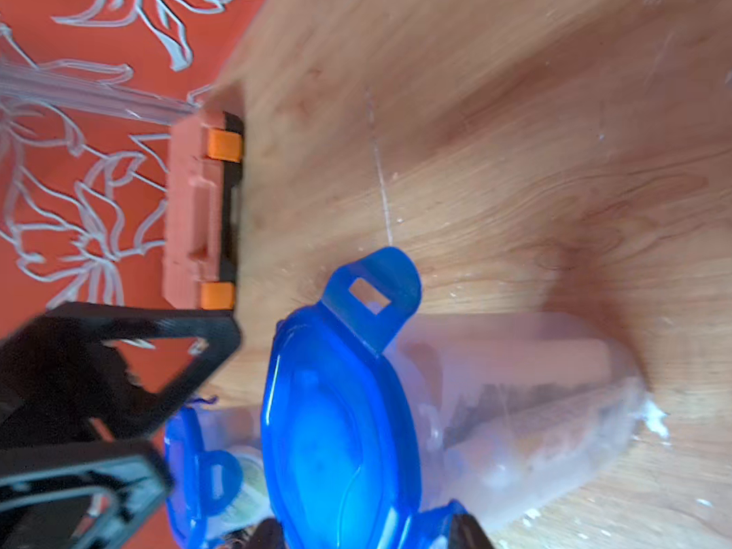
[request] Estimate how far pixel column 547, row 64 lies from pixel column 136, row 448 in the physical scene.
[A] 48.1 cm
[B] 24.7 cm
[C] 93.4 cm
[reply] B
[request] Estimate depth: pixel column 280, row 254.
[A] 86.4 cm
[B] 51.9 cm
[C] 31.2 cm
[D] 143.8 cm
[reply] B
[request] Using depth, how far is pixel column 462, row 311 from pixel column 522, row 496?
[A] 5.0 cm
[B] 8.5 cm
[C] 3.0 cm
[D] 14.5 cm
[reply] D
[request] Of pixel column 479, row 111 and pixel column 522, row 496, which one is farther from the camera?
[A] pixel column 479, row 111
[B] pixel column 522, row 496
[reply] A
[request] Say which is more distant from the camera: pixel column 547, row 64 or pixel column 462, row 311.
[A] pixel column 547, row 64
[B] pixel column 462, row 311
[reply] B
[request] how far is it pixel column 479, row 111 to pixel column 280, row 254
[A] 29.9 cm
[B] 173.8 cm
[C] 53.7 cm
[D] 96.6 cm
[reply] A
[request] What distance separates pixel column 726, row 193 from the camera?
[A] 38.1 cm
[B] 17.7 cm
[reply] B
